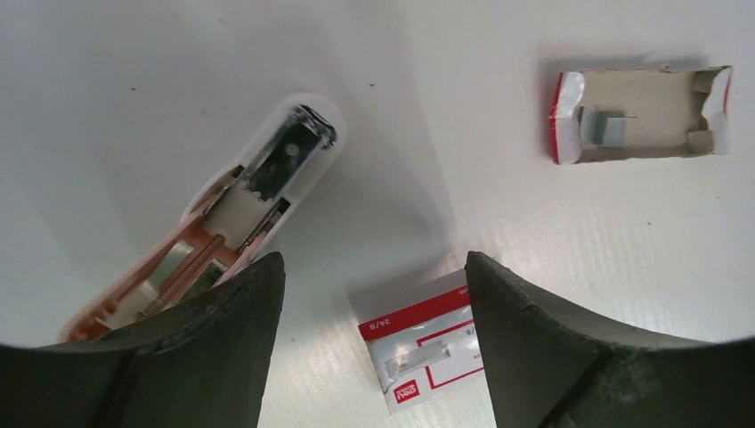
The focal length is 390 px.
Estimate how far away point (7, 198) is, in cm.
13.4
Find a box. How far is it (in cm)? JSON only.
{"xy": [637, 111], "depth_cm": 16.5}
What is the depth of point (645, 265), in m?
0.181
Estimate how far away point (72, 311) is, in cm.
14.4
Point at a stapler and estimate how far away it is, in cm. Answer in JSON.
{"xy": [245, 202], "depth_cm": 13.2}
